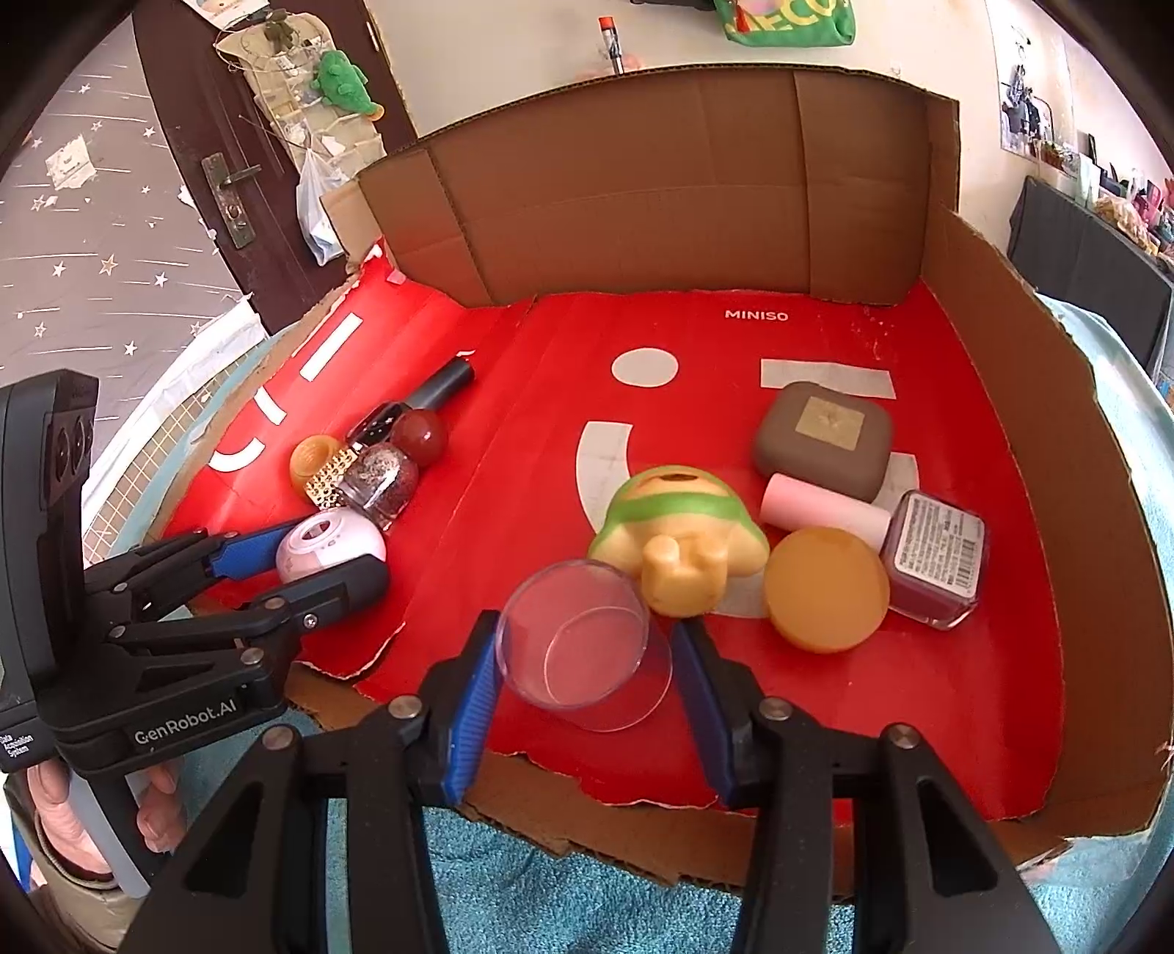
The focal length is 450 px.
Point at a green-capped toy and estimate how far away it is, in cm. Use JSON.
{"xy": [679, 531], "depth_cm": 11.5}
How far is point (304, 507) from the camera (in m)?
0.203
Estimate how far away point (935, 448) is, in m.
0.140
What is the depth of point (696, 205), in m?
0.196
